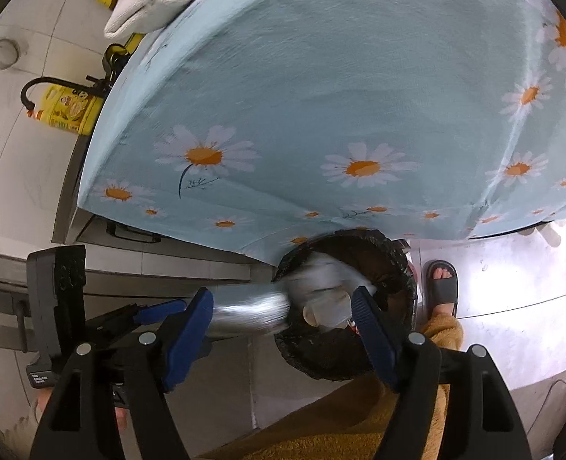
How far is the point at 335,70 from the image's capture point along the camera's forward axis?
0.068 metres

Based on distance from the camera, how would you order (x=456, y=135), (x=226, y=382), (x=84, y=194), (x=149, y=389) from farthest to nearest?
(x=226, y=382), (x=84, y=194), (x=456, y=135), (x=149, y=389)

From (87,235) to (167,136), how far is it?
528mm

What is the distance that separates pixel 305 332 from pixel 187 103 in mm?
401

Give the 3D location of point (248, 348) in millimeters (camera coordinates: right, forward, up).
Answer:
(-170, 1075, -590)

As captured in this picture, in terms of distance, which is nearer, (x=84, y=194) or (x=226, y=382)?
(x=84, y=194)

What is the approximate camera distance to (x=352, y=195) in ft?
0.629

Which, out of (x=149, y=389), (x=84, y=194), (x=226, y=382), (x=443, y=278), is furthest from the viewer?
(x=226, y=382)

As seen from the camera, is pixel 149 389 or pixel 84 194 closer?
pixel 149 389

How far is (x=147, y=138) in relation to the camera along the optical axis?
0.334 feet

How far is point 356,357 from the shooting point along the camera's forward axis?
13.40 inches

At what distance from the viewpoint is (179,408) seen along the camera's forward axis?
694 millimetres

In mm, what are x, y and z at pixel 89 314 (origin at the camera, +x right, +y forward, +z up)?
(-608, 524, -264)

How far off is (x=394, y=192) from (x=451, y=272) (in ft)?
2.248

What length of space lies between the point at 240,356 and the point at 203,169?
1.102 metres

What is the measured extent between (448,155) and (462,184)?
2.21 inches

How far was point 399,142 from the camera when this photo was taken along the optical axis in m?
0.110

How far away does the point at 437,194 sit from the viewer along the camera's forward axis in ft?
0.579

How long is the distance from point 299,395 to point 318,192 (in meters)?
1.071

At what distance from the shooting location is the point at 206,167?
0.142 meters

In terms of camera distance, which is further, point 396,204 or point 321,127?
point 396,204

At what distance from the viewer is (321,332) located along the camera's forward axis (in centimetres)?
39.7

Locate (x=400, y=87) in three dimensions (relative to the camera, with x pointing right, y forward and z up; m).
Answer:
(0.046, 0.071, 0.055)
